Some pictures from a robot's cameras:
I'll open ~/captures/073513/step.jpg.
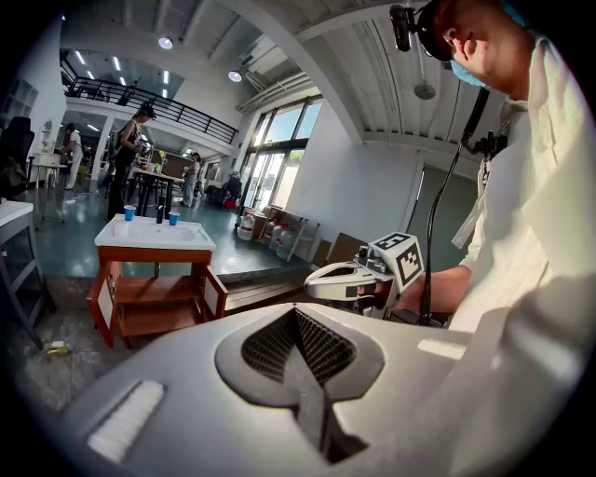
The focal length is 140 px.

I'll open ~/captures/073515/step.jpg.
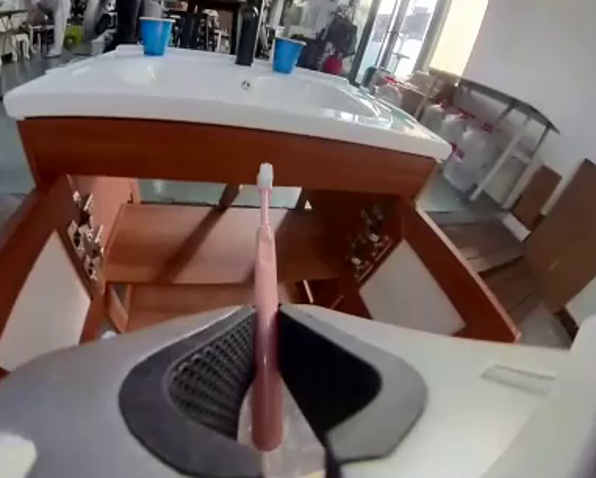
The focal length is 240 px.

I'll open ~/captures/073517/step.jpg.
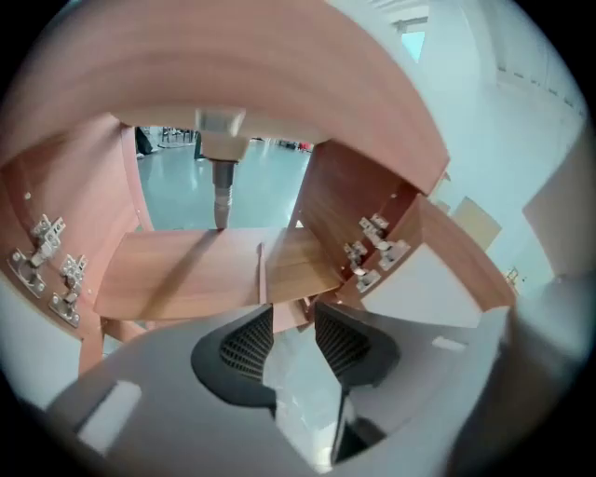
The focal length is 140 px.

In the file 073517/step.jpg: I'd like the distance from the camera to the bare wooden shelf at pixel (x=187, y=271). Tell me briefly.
Roughly 0.23 metres.
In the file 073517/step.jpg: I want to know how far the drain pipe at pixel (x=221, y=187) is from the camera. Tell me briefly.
The depth is 0.23 metres.
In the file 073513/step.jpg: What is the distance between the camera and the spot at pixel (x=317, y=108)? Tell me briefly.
I'd say 3.18 metres.
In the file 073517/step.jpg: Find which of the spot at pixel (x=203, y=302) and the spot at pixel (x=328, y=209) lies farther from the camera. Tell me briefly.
That's the spot at pixel (x=328, y=209).
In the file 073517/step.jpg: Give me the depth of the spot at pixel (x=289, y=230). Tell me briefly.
Around 0.42 metres.
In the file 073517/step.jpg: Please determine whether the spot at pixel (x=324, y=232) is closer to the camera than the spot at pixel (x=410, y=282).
No
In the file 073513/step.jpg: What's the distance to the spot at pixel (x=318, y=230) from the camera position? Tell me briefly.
It's 2.58 metres away.
